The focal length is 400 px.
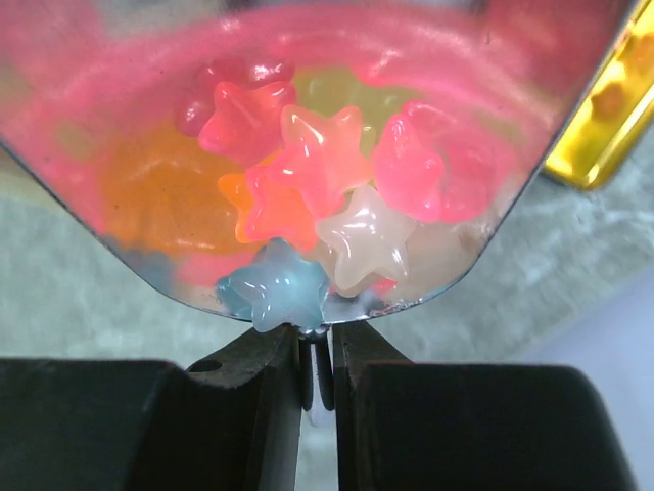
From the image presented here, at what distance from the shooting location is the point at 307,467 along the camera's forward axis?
0.337m

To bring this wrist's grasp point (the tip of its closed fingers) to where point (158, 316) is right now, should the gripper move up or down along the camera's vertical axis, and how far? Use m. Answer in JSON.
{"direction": "down", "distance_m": 0.027}

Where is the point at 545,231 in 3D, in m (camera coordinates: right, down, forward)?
(0.140, -0.008, 0.265)

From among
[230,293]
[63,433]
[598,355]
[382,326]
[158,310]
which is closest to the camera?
[63,433]

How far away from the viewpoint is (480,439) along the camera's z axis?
1.23 inches

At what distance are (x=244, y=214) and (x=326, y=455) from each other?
322mm

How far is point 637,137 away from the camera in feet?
0.628

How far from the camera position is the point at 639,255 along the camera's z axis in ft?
0.944

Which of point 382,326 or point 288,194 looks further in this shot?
point 382,326

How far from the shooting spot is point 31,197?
0.207 meters

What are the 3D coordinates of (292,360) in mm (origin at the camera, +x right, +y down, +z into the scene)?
(-10, 28, 96)

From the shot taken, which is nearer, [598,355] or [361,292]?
[361,292]

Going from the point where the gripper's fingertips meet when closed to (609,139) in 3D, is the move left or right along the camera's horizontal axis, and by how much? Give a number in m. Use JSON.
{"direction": "right", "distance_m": 0.139}

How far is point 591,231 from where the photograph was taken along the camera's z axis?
0.271 metres

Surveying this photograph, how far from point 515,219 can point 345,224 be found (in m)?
0.220

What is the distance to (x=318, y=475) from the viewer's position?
13.52 inches

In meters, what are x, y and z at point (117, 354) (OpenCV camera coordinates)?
(-0.141, 0.072, 0.258)

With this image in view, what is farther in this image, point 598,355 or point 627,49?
point 598,355

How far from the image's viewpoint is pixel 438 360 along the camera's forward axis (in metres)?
0.304

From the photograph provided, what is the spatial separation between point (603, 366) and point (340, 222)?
0.337 meters

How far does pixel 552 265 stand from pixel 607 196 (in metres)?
0.056

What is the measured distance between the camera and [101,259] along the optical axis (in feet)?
0.747

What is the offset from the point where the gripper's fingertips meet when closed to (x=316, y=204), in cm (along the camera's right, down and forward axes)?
(0.2, -2.5, -8.0)

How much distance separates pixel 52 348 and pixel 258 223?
0.830 feet

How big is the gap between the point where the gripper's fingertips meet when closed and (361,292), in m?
0.081

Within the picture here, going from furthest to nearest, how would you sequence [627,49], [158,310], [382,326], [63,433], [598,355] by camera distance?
1. [598,355]
2. [382,326]
3. [158,310]
4. [627,49]
5. [63,433]
